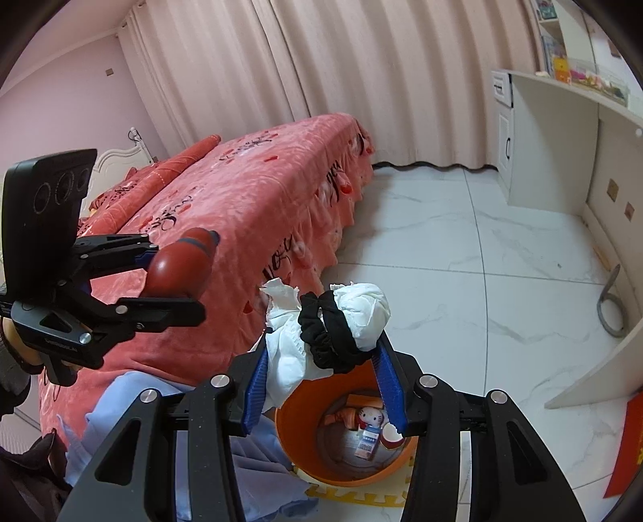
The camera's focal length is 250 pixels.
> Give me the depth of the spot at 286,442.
314mm.
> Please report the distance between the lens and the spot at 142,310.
109mm.
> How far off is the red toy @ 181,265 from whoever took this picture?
129mm.
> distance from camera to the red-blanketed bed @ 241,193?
596mm.
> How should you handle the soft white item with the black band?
Keep a gentle but steady grip on its middle so it doesn't slip or get torn.
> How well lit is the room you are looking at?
Brightly and fairly evenly lit.
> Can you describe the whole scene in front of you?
You are in a bedroom with a bed under a coral-pink blanket, long beige curtains and a glossy white marble-look floor. Your gripper holds a white, crumpled item with a black band above an orange bucket containing small toy-like objects. A white desk or cabinet stands on the right, and another gripper arm holding a red object is on the left.
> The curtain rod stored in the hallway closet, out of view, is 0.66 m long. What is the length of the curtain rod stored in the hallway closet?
The curtain rod is 0.66 m long.
